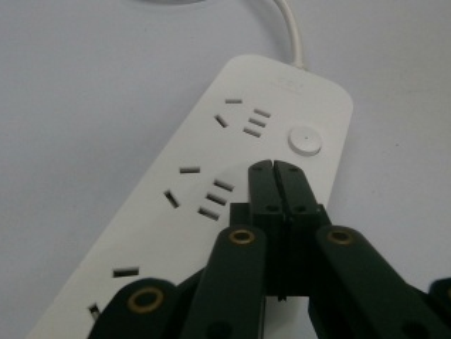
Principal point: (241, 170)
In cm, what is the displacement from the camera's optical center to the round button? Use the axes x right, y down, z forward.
(2.6, -1.4, 13.0)
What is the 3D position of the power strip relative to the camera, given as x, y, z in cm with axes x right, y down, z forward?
(1.3, -2.6, 13.8)
